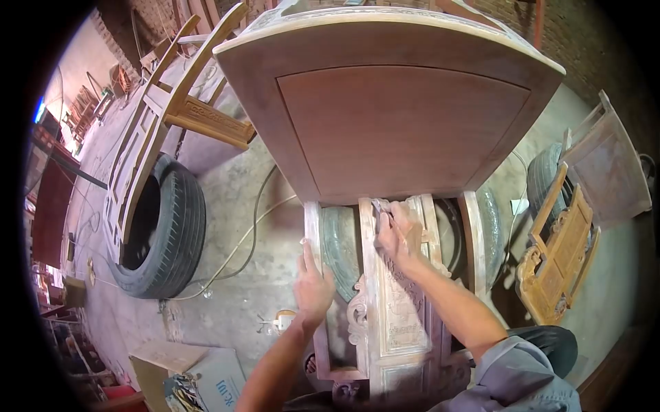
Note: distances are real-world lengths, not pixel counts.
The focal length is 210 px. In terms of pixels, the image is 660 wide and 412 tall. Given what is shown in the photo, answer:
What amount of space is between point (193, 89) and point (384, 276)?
1408 millimetres

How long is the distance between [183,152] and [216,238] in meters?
0.532

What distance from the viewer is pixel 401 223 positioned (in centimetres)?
38.0

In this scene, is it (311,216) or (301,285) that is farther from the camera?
(311,216)

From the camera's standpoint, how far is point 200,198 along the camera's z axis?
65.7cm

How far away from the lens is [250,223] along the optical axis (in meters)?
0.680

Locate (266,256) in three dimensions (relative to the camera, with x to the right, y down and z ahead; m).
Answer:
(-0.266, 0.151, 0.655)

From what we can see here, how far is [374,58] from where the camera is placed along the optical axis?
170 millimetres

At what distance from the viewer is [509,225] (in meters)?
0.672

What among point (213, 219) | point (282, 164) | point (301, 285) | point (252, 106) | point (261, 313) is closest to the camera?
point (252, 106)

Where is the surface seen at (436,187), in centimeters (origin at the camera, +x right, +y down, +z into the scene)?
(20.8, -5.3, 46.0)

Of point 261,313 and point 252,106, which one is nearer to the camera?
point 252,106

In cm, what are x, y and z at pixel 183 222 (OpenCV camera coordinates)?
(-52.8, 3.7, 53.4)

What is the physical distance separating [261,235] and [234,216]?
138 mm

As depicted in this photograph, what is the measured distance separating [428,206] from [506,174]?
609 mm

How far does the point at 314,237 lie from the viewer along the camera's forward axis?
1.522 feet

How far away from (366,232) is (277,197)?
39.8 centimetres

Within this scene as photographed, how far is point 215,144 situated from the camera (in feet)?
2.548

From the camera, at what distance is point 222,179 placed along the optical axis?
73.8 centimetres

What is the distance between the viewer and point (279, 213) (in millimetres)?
704

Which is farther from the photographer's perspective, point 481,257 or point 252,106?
point 481,257

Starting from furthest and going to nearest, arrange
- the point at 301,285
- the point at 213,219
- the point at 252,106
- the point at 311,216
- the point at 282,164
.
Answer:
1. the point at 213,219
2. the point at 311,216
3. the point at 301,285
4. the point at 282,164
5. the point at 252,106

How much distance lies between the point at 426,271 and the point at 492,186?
62.9 cm
